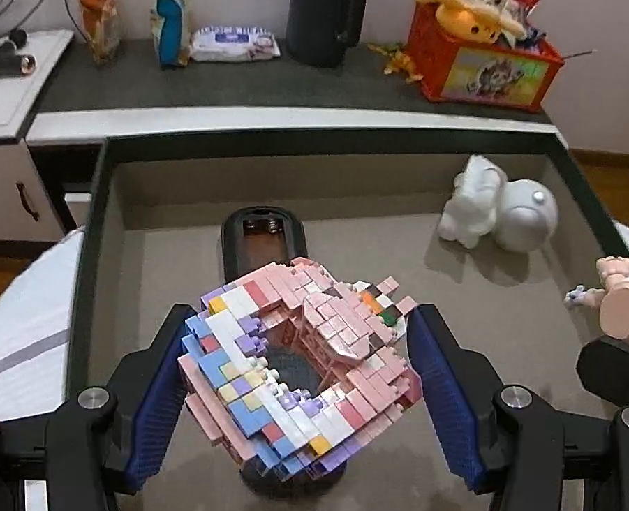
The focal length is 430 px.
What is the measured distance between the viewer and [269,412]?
0.309 ft

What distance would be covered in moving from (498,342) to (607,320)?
3.60 inches

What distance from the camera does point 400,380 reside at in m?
0.106

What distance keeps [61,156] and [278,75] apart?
0.475 m

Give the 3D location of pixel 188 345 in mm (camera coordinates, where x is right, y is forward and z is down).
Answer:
(-31, 101, 23)

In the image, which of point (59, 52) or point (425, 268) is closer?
point (425, 268)

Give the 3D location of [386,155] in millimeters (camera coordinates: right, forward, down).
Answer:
(41, 237, -56)

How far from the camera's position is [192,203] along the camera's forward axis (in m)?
0.235

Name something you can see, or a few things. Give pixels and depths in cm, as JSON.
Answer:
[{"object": "low dark-topped bench", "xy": [241, 79], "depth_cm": 82.0}, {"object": "black kettle", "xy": [325, 12], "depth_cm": 76.2}]

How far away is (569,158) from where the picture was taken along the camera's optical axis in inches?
9.35

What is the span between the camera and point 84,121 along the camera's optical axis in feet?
2.296

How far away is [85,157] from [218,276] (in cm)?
66.7

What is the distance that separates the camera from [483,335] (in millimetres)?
223

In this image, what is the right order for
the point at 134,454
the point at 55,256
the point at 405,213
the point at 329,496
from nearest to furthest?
the point at 134,454 → the point at 329,496 → the point at 55,256 → the point at 405,213

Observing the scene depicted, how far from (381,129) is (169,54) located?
73.8 cm

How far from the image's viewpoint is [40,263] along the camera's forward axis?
21.6cm

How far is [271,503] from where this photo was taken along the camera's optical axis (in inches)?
6.48

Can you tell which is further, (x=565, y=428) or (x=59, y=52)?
(x=59, y=52)
